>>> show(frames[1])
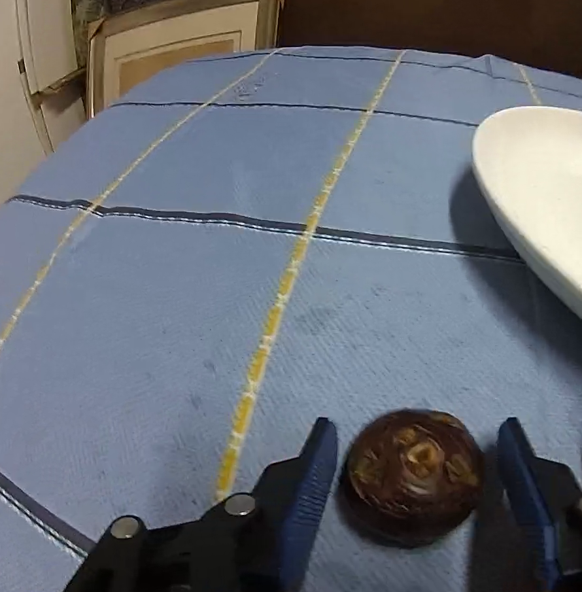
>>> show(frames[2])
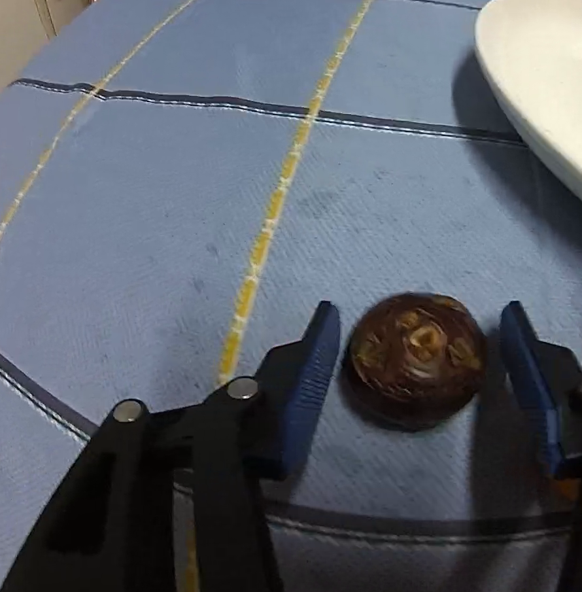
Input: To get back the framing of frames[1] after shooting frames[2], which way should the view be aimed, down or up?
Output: up
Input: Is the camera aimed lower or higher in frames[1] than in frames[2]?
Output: higher
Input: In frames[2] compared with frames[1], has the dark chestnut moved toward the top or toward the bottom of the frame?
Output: toward the top
